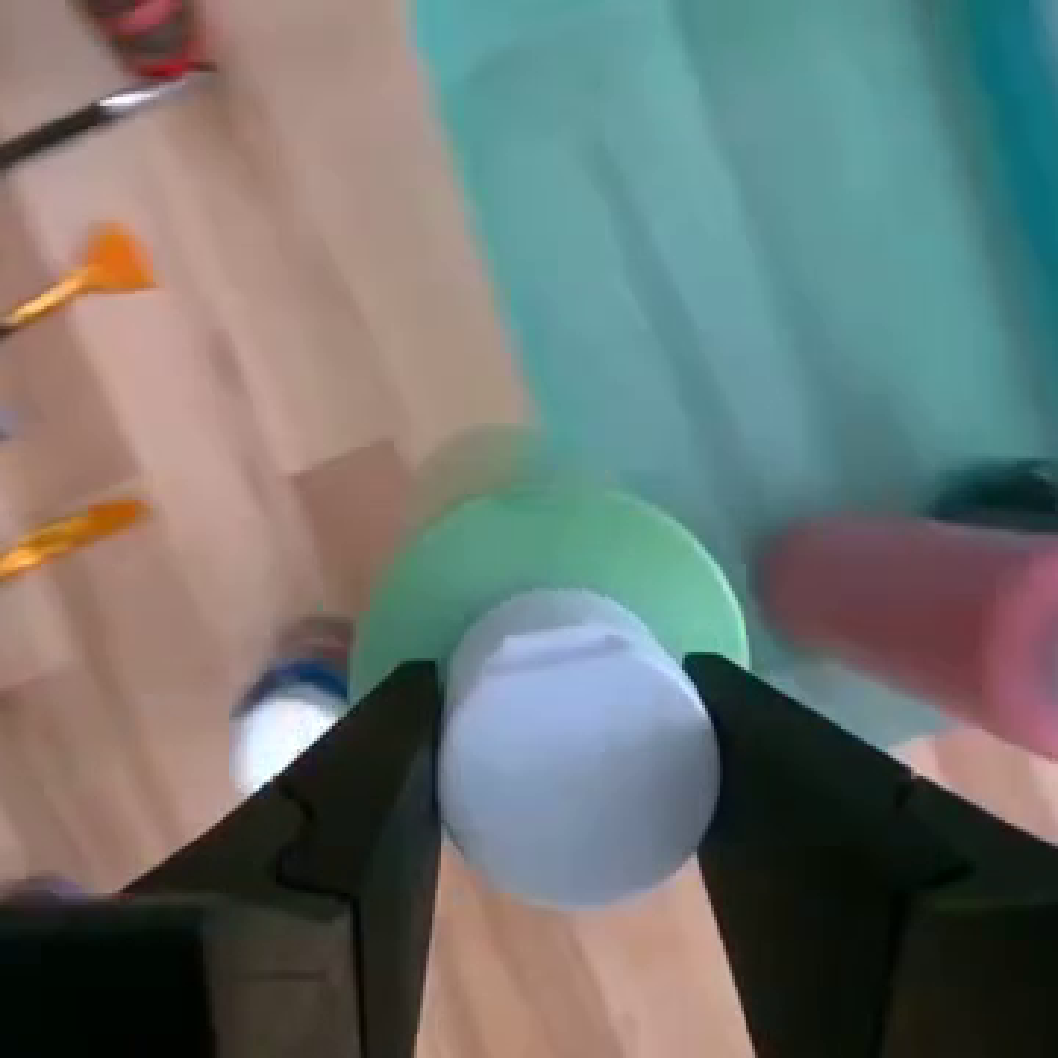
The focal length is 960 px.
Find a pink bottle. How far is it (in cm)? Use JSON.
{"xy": [1035, 630], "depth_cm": 20.1}
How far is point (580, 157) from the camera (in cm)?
32.1
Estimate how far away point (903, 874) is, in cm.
6.0
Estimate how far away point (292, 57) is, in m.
0.312
